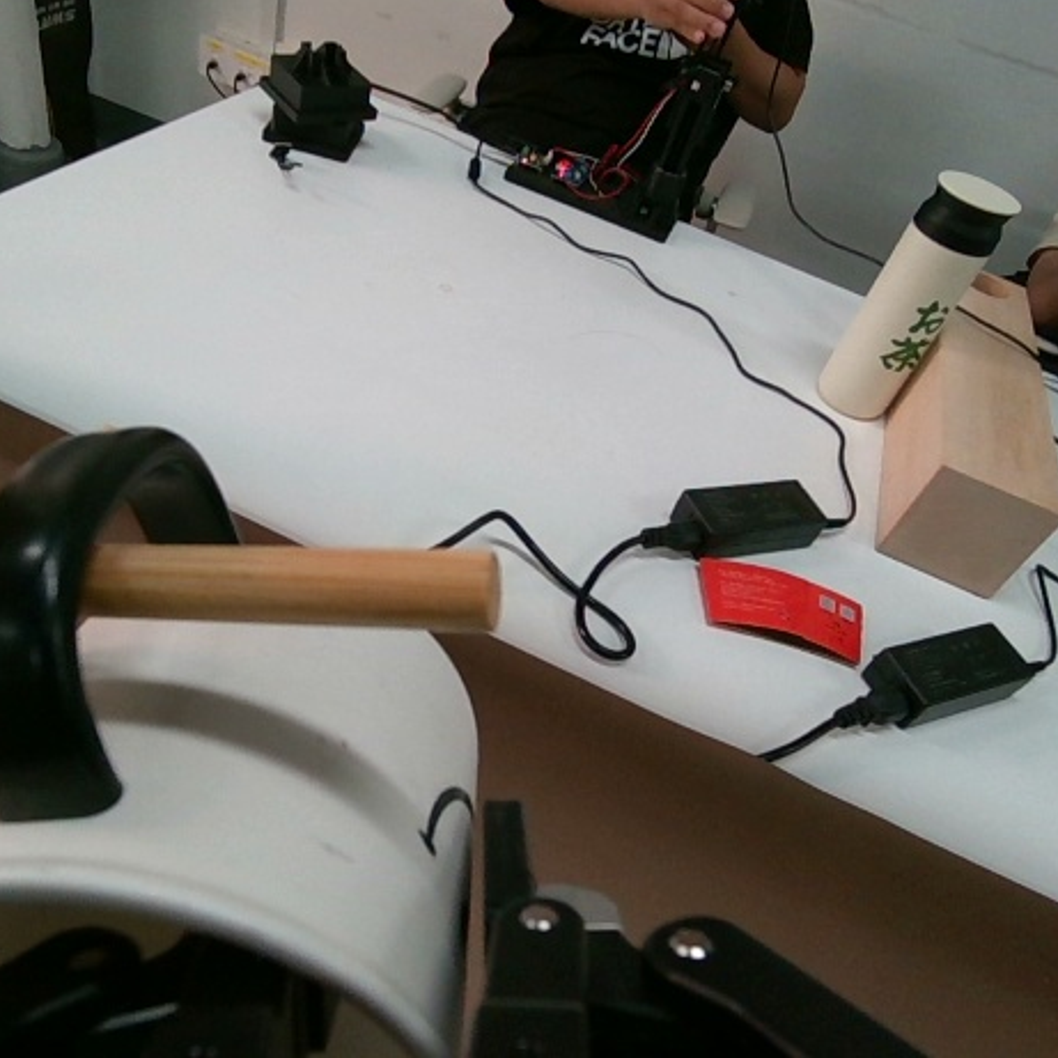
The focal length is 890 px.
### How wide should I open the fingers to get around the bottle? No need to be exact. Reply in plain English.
About 7 cm.

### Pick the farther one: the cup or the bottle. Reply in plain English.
The bottle, it's more distant.

